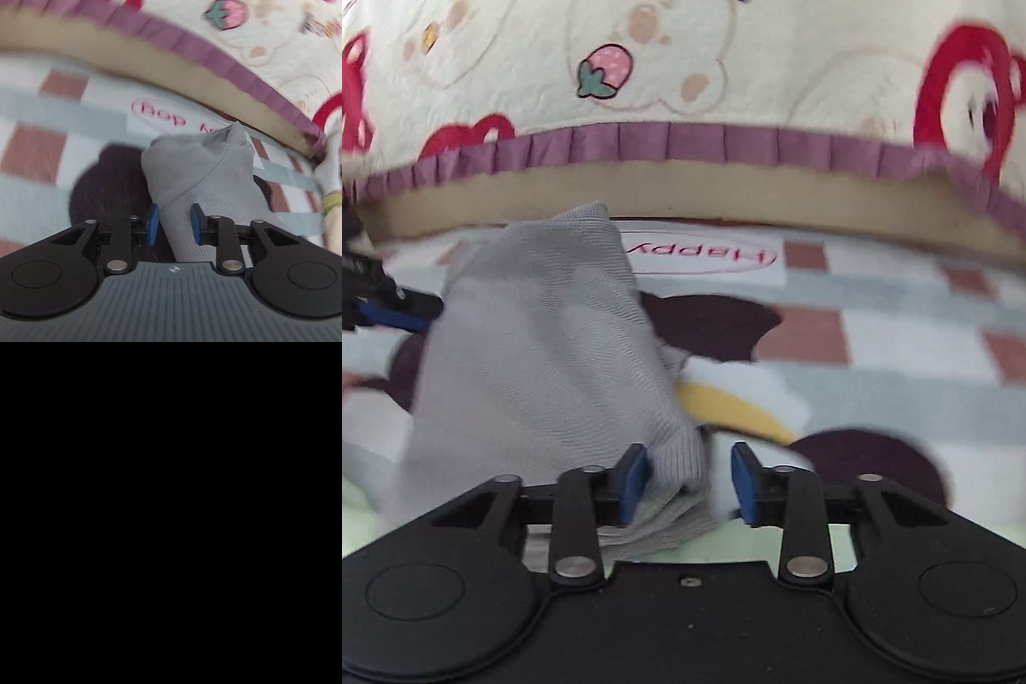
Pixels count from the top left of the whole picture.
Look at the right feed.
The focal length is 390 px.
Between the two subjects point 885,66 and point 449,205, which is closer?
point 885,66

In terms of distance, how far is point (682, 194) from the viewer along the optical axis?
448mm

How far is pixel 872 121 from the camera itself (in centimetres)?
32.8

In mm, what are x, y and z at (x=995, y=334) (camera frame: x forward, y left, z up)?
(281, -287, 11)

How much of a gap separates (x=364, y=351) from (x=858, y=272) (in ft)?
1.655

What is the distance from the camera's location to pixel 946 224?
391mm

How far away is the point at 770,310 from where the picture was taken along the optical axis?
0.312 metres

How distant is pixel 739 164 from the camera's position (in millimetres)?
411

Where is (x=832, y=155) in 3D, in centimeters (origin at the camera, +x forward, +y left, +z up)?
(36.9, -15.7, 20.3)

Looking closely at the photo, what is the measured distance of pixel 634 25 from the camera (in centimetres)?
32.3

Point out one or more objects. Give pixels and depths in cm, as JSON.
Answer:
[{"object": "cream blanket", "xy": [749, 63], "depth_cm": 33.2}]

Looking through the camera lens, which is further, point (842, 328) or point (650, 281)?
point (650, 281)

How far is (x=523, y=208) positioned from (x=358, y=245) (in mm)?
309

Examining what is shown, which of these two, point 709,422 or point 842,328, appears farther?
point 842,328

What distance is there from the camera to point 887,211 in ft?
1.327

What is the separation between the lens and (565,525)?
0.221 feet

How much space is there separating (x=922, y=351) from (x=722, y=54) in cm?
34.6

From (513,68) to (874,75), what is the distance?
1.343 feet
